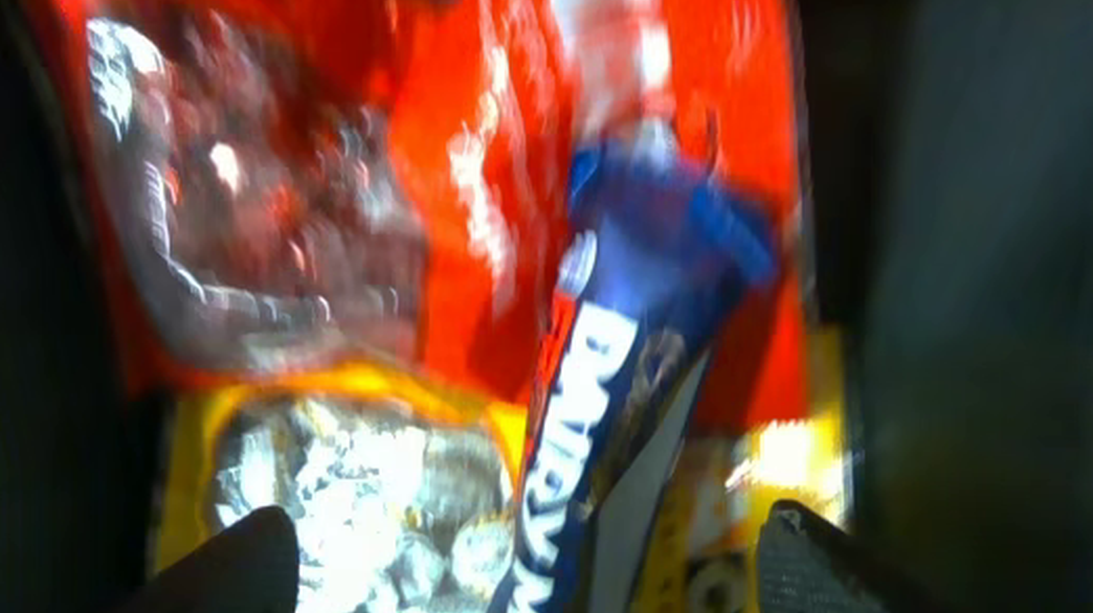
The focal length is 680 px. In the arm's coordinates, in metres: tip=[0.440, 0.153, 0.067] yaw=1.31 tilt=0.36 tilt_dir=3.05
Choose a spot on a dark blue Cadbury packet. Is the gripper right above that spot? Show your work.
Dark blue Cadbury packet: at (671, 254)
Spot straight below the gripper: (529, 516)
Offset right in the image ≈ 0.021 m
Offset up in the image ≈ 0.042 m
Image right, in the arm's axes = (cos(yaw), sin(yaw)) = (cos(1.31), sin(1.31)) = (0.258, 0.966)
Image up, in the arm's axes = (-sin(yaw), cos(yaw)) = (-0.966, 0.258)
Move = offset right × image right + offset up × image up = 0.021 × (0.258, 0.966) + 0.042 × (-0.966, 0.258) = (-0.035, 0.031) m
Goal = tip + move = (0.440, 0.153) + (-0.035, 0.031) = (0.405, 0.184) m
Distance to move = √((-0.035)² + 0.031²) = 0.047 m
Lined up (within 0.02 m)? 0.047 ≥ 0.02, so no
